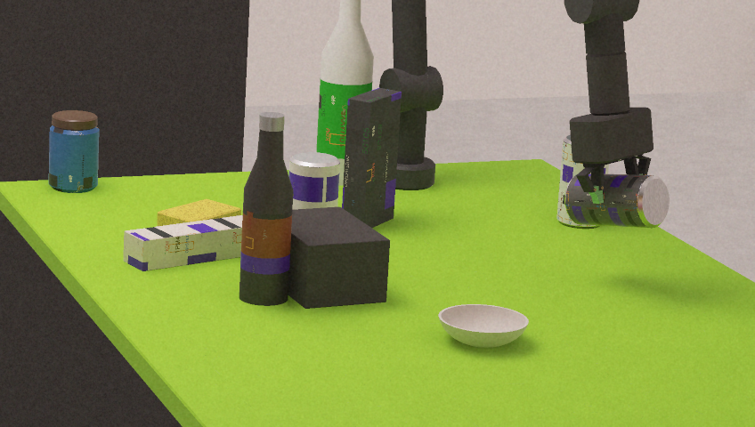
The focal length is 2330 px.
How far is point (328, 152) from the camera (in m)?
3.389
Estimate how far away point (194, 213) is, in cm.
309.5
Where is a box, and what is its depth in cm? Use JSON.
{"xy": [371, 156], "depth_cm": 314.7}
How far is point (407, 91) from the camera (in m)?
3.352
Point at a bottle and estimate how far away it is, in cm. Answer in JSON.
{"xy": [267, 220], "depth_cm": 280.1}
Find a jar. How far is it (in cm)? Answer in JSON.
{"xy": [74, 151], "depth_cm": 325.0}
